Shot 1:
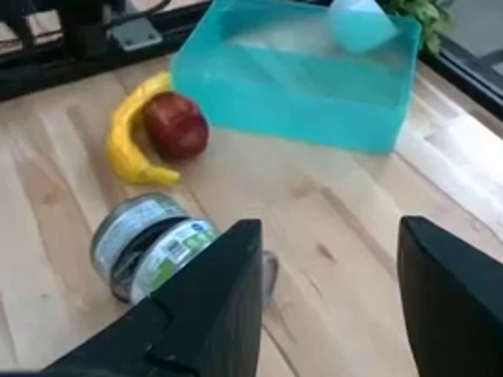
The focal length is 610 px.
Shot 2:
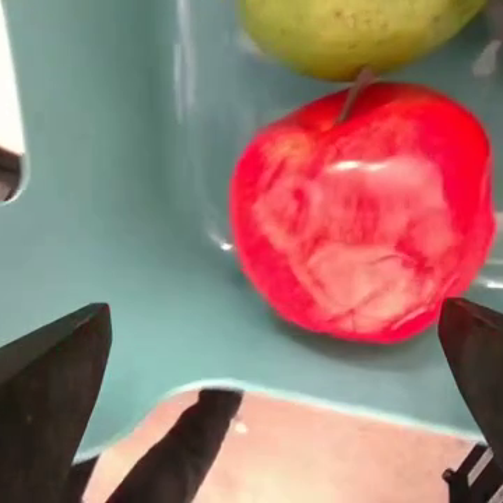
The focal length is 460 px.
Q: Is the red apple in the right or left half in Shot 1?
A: Left.
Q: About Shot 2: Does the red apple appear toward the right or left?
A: Right.
